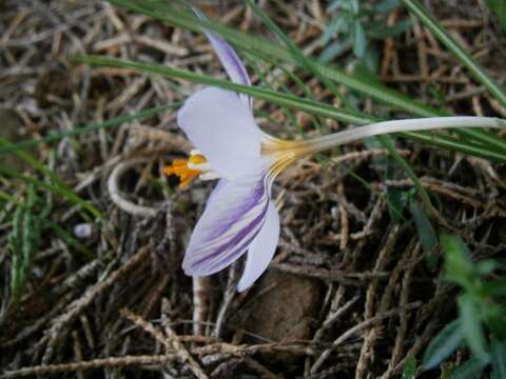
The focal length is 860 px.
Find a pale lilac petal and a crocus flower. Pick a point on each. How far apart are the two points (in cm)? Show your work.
Pale lilac petal: pixel (227, 224), depth ≈ 23.9 cm
Crocus flower: pixel (250, 170), depth ≈ 24.4 cm
Difference in the image plane ≈ 1.7 cm
Depth difference = 24.4 − 23.9 = 0.5 cm
Straight-line distance = √(difference in the image plane² + depth difference²) = √(1.7² + 0.5²) = 1.8 cm
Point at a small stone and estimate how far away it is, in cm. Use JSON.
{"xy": [285, 310], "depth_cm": 30.2}
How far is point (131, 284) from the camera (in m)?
0.324
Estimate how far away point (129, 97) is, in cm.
40.2
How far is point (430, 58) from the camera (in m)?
0.370
